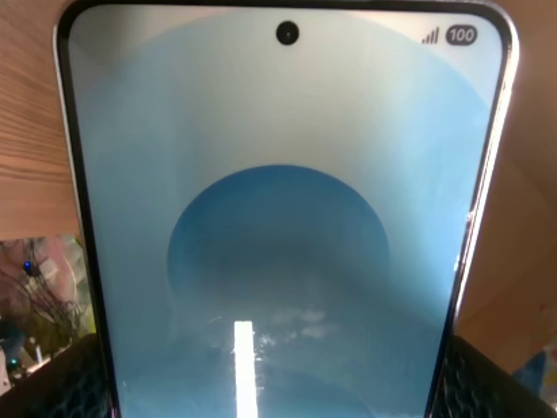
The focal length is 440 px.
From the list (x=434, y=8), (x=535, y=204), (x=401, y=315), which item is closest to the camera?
(x=434, y=8)

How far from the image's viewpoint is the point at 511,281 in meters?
0.97

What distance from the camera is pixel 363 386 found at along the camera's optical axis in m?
0.09

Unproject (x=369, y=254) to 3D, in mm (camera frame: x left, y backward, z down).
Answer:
(-17, -82, 8)

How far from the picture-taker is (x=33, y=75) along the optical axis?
0.42m

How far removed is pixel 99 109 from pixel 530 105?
0.81 metres

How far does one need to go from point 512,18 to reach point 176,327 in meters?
0.69

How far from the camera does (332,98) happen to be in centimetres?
7.1

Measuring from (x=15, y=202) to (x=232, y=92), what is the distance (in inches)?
25.40

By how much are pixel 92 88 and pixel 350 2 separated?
43 millimetres

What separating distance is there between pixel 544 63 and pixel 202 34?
70.3 centimetres

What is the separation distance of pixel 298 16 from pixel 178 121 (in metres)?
0.03

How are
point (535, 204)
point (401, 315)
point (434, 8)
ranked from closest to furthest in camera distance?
point (434, 8)
point (401, 315)
point (535, 204)

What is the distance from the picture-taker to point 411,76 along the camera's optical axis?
7.0cm

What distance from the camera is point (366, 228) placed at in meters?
0.08

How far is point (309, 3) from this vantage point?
0.07m

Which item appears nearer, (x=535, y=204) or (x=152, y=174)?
(x=152, y=174)

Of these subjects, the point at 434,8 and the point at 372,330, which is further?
the point at 372,330

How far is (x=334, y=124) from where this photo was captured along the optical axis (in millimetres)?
72

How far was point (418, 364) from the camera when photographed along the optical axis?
91mm

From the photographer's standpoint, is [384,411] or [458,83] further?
[384,411]

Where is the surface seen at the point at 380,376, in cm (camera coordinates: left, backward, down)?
(-2.1, -9.2, 3.5)

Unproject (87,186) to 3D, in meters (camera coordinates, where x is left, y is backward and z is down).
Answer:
(0.033, -0.076, -0.004)
